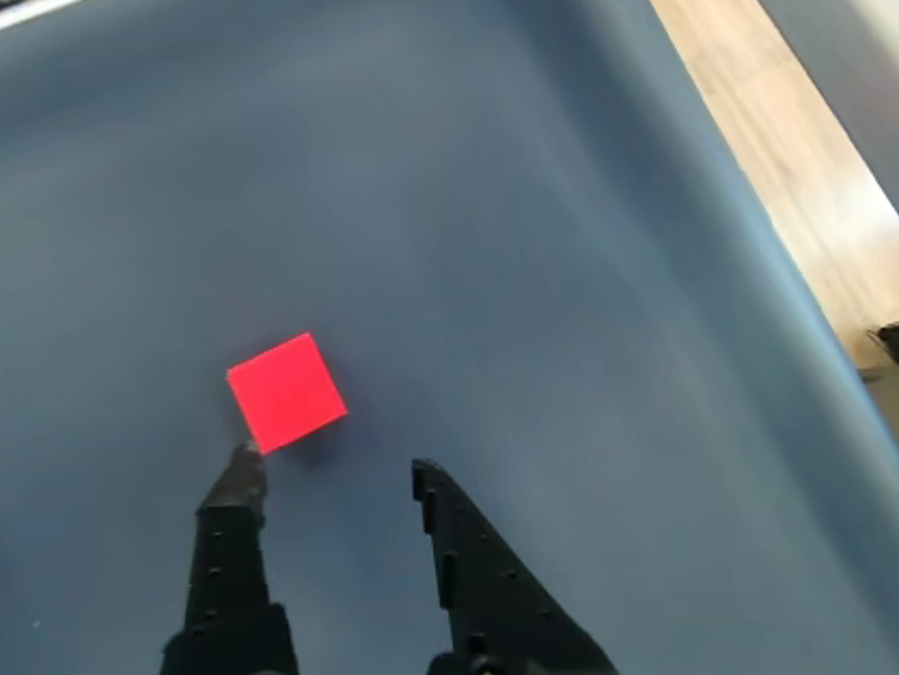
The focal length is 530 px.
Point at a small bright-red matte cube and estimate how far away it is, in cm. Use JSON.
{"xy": [289, 397], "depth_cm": 16.8}
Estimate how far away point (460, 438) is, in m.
0.191
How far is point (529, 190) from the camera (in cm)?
20.0
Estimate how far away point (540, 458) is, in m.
0.191
